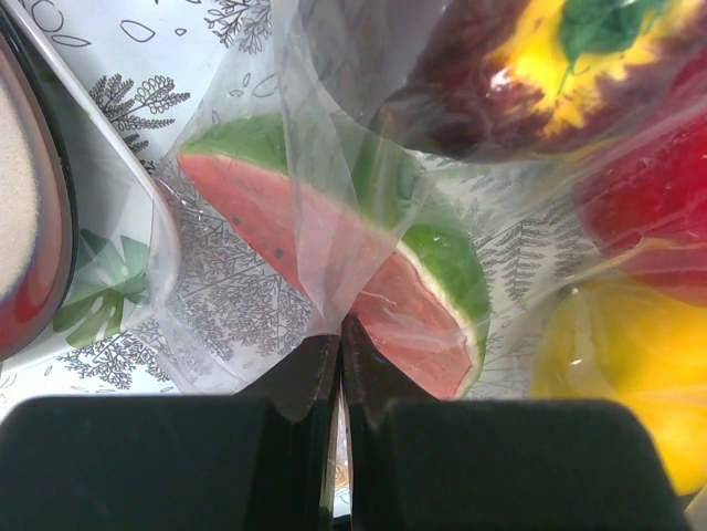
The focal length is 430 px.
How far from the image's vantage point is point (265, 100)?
0.439 ft

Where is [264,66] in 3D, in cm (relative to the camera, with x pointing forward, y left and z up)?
(12.8, 2.4, 6.0)

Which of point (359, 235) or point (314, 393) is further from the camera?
point (359, 235)

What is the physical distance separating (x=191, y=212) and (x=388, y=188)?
0.249ft

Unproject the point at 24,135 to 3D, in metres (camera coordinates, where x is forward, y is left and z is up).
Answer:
(0.120, 0.090, 0.038)

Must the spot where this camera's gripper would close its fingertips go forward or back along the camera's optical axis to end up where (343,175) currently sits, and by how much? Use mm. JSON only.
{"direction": "back", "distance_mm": 31}

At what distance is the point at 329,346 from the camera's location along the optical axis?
11.0cm

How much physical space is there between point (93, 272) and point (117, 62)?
0.08 meters

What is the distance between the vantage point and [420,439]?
32 millimetres

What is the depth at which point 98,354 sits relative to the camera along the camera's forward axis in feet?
0.65

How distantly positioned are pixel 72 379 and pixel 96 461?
21.4cm

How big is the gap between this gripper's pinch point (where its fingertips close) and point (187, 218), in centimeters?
6.7

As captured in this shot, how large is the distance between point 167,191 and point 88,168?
25 mm

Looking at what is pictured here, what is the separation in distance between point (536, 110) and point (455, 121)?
0.067 ft

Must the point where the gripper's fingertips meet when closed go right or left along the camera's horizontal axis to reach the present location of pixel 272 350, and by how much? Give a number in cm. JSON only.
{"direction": "left", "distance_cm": 3.2}

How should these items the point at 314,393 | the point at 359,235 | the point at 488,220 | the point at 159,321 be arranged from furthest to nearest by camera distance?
the point at 159,321, the point at 488,220, the point at 359,235, the point at 314,393

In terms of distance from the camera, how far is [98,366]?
202mm

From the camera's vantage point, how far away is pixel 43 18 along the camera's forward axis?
0.12 m

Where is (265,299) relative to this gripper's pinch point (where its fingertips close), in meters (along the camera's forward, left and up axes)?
(0.031, 0.032, 0.006)

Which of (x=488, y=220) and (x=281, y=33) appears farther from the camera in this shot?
(x=488, y=220)

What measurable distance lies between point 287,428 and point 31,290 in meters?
0.15

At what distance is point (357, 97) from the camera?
12.8 centimetres

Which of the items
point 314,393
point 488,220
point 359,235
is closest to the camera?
point 314,393

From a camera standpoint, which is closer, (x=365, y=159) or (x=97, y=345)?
(x=365, y=159)

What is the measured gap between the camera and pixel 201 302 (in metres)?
0.18

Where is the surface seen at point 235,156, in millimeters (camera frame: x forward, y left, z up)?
(116, 29, 30)

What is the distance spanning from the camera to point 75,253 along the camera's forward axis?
13.3 cm
